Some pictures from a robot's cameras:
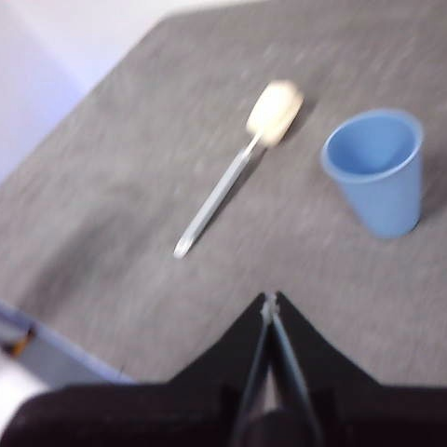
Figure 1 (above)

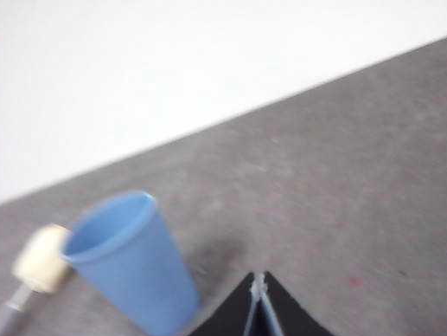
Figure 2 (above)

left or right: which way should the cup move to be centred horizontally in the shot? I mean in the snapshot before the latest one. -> left
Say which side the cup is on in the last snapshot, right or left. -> left
